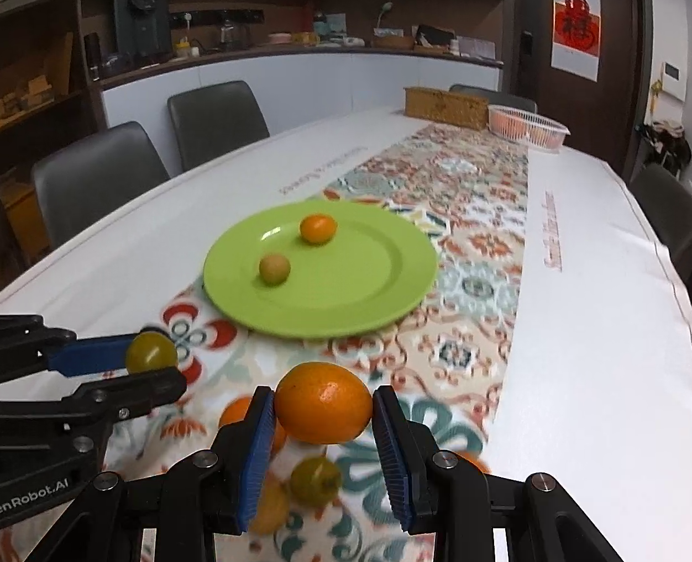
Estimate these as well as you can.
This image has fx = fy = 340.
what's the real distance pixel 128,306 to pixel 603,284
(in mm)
Roughly 523 mm.
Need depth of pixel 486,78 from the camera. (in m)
Roughly 1.536 m.
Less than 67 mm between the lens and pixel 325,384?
No.
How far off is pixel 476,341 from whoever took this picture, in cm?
Roughly 25.6 cm.
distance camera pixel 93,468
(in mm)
Roughly 66 mm.
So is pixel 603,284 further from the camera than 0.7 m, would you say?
No.
